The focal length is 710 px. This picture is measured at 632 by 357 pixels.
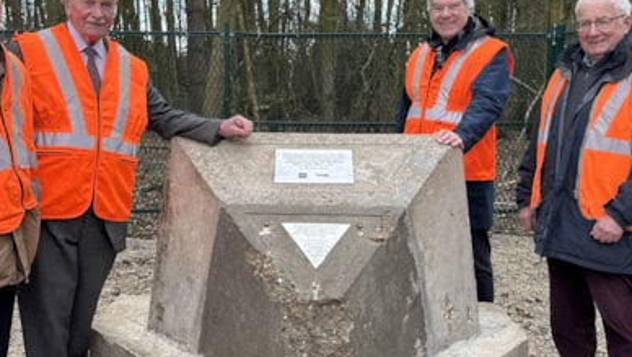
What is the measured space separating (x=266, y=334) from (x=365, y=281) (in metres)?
0.47

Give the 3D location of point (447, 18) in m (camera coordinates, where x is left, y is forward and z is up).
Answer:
(-0.74, 4.05, 0.90)

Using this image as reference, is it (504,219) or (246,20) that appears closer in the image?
(504,219)

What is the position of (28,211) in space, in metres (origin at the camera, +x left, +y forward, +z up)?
(1.23, 2.96, -0.14)

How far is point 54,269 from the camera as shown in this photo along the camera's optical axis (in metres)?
3.25

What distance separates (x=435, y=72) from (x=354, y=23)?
41.3 feet

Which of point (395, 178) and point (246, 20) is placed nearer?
point (395, 178)

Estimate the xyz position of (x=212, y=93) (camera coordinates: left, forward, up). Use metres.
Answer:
(1.22, 8.25, 0.99)

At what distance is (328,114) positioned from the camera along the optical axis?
30.9ft

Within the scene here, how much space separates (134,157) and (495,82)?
6.65 ft

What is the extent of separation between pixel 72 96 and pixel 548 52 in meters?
6.23

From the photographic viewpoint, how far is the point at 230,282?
10.3 ft

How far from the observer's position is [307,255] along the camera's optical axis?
9.84 ft

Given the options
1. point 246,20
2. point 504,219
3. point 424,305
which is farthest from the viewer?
point 246,20

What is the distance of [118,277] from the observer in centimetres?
625

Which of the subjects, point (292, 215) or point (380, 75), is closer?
point (292, 215)

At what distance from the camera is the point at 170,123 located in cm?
360

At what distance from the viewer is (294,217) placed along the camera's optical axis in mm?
3170

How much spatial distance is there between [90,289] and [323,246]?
1.26m

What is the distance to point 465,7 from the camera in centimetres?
404

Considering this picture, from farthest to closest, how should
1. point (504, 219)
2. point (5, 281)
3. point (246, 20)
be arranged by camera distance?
point (246, 20)
point (504, 219)
point (5, 281)

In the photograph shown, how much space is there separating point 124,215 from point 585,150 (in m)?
2.19

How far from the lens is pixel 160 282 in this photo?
3627mm
